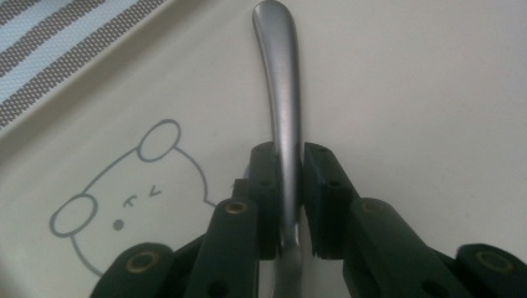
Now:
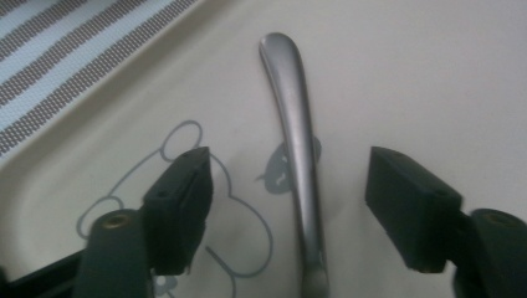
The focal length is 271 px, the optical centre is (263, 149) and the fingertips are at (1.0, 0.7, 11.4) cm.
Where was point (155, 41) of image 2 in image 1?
[144, 25]
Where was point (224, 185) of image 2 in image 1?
[200, 190]
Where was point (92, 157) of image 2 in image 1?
[67, 152]
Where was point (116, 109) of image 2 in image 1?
[93, 103]
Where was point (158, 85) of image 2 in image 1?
[139, 78]
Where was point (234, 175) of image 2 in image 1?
[211, 180]
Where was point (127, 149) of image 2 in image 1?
[103, 146]
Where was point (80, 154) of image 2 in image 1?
[55, 149]
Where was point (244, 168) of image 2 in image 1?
[221, 173]
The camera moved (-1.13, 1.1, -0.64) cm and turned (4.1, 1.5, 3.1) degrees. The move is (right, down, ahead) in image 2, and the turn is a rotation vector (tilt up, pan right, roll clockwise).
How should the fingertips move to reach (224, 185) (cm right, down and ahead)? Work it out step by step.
Same point in image 1: (200, 190)
Lens distortion: small
With the camera's turn undone = (200, 190) rotated by (-4.1, -1.5, -3.1) degrees = (194, 214)
Disparity in x = 194 - 224 = -30 px
Pixels from centre = 194 - 263 = -69 px
Depth = (focal length · move right - pixels from centre · move ahead) / disparity = (271 · (-1.13) - (-69) · (-0.64)) / (-30) = (-306.23 - 44.16) / (-30) = -350.39 / (-30) = 11.7 cm
Right of the camera = (x - centre x) · depth / focal length = (224 - 263) · 11.7 / 271 = -1.7 cm
Down from the camera = (y - centre y) · depth / focal length = (185 - 149) · 11.7 / 271 = 1.6 cm
From the fingertips = (right, down, depth) - fingertips = (-1.7, 1.6, 11.7) - (1.0, 0.7, 11.4) = (-2.7, 0.9, 0.3) cm
Between the fingers? maybe
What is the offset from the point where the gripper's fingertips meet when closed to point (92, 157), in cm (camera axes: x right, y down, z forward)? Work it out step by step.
Same point in image 1: (67, 152)
Lens distortion: small
With the camera's turn undone = (67, 152) rotated by (-4.1, -1.5, -3.1) degrees = (56, 183)
Disparity in x = 56 - 92 = -36 px
Pixels from centre = 56 - 263 = -207 px
Depth = (focal length · move right - pixels from centre · move ahead) / disparity = (271 · (-1.13) - (-207) · (-0.64)) / (-36) = (-306.23 - 132.48) / (-36) = -438.71 / (-36) = 12.2 cm
Right of the camera = (x - centre x) · depth / focal length = (92 - 263) · 12.2 / 271 = -7.7 cm
Down from the camera = (y - centre y) · depth / focal length = (157 - 149) · 12.2 / 271 = 0.4 cm
From the fingertips = (right, down, depth) - fingertips = (-7.7, 0.4, 12.2) - (1.0, 0.7, 11.4) = (-8.7, -0.3, 0.8) cm
Between the fingers? no
